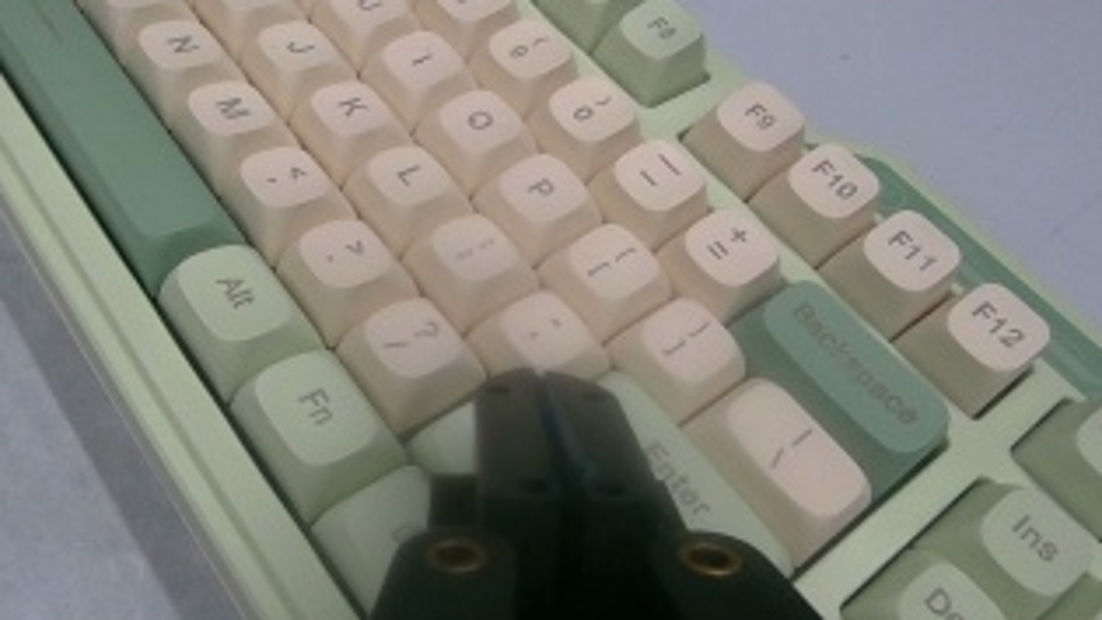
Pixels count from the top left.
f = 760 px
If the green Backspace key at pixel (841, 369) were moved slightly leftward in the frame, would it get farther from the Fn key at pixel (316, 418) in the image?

no

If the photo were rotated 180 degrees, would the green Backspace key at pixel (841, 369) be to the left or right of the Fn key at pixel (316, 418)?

left

